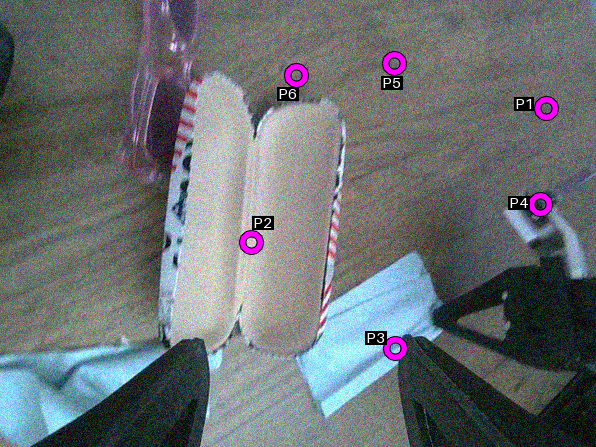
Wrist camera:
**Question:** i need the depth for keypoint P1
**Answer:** 0.402 m.

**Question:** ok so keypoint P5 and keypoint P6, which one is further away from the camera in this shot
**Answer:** Keypoint P5.

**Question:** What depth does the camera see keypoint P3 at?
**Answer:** 0.293 m.

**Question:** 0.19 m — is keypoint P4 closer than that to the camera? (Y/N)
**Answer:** N.

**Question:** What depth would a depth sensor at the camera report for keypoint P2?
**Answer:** 0.247 m.

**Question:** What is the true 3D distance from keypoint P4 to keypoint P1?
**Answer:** 0.200 m.

